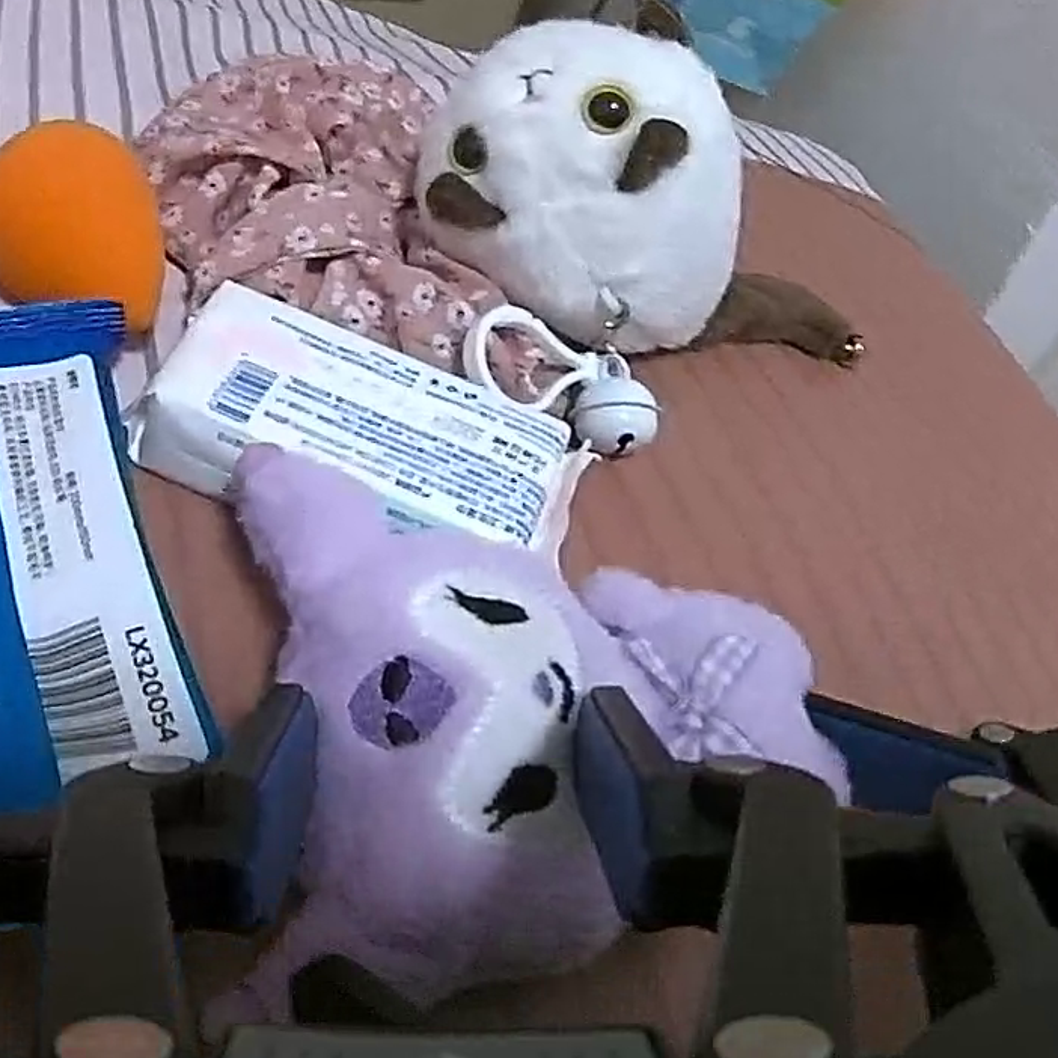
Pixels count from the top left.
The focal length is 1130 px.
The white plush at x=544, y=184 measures 2.9 inches across.
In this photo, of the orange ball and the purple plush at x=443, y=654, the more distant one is the orange ball.
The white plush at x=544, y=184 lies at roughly 9.1 inches from the camera.
